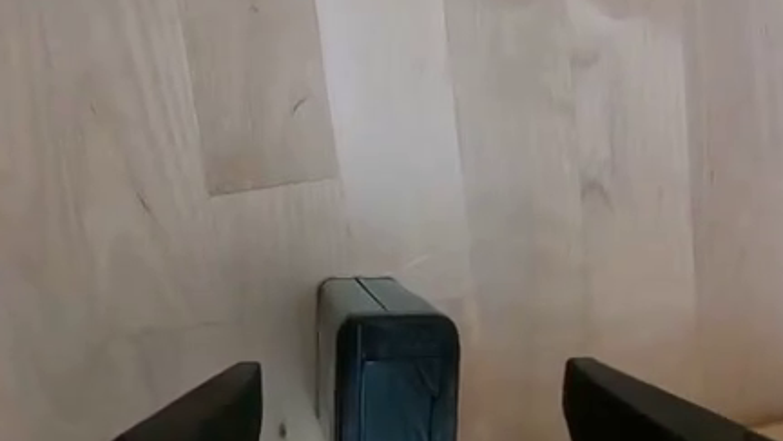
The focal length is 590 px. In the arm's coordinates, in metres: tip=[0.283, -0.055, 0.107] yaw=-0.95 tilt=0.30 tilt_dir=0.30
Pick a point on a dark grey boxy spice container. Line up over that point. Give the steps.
Dark grey boxy spice container: at (388, 400)
Going straight down, the gripper lands at: (389, 357)
Offset right in the image ≈ -0.001 m
Offset up in the image ≈ -0.009 m
Image right, in the arm's axes = (cos(yaw), sin(yaw)) = (cos(-0.95), sin(-0.95)) = (0.582, -0.813)
Image up, in the arm's axes = (-sin(yaw), cos(yaw)) = (0.813, 0.582)
Move = offset right · image right + offset up · image up = -0.001 · (0.582, -0.813) + (-0.009) · (0.813, 0.582) = (-0.008, -0.004) m
Goal = tip + move = (0.283, -0.055) + (-0.008, -0.004) = (0.275, -0.059) m
Distance to move = √((-0.008)² + (-0.004)²) = 0.009 m
Lined up before the move (within 0.02 m)? 0.009 < 0.02, so yes
